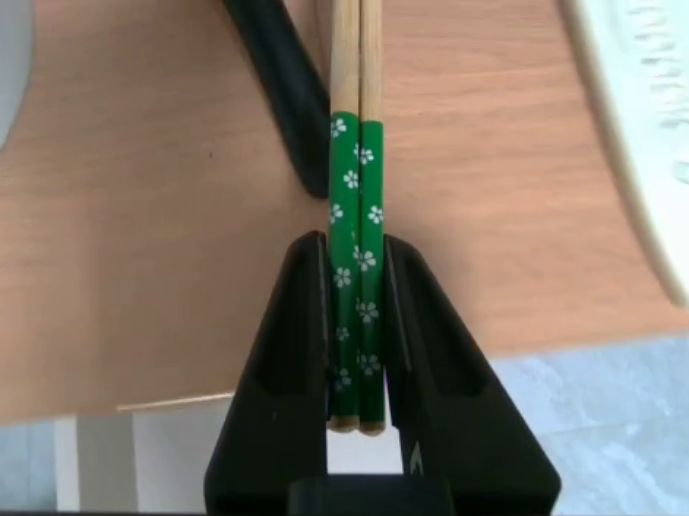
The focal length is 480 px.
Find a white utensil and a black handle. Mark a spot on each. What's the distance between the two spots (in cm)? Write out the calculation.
White utensil: at (670, 146), depth: about 17.7 cm
Black handle: at (274, 88), depth: about 16.1 cm
Offset across the image: about 14.8 cm
Depth offset = 17.7 - 16.1 = 1.6 cm
Total distance = sqrt(offset across the image^2 + depth offset^2) = sqrt(14.8^2 + 1.6^2) = 14.9 cm
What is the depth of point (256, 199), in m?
0.17
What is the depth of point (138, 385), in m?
0.16
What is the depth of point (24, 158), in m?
0.17
